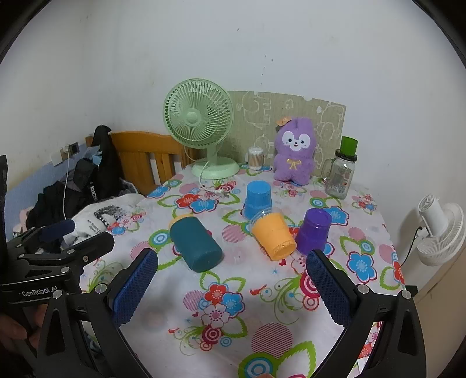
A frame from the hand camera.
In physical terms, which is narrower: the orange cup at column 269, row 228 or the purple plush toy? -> orange cup
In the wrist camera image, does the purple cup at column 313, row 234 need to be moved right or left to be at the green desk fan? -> left
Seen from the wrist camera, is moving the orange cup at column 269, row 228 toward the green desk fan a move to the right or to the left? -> left
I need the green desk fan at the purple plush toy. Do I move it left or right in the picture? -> right
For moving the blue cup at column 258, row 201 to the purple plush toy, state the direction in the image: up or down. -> up
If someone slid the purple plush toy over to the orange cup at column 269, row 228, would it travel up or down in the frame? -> down
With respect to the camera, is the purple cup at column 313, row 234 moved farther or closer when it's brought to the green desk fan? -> farther
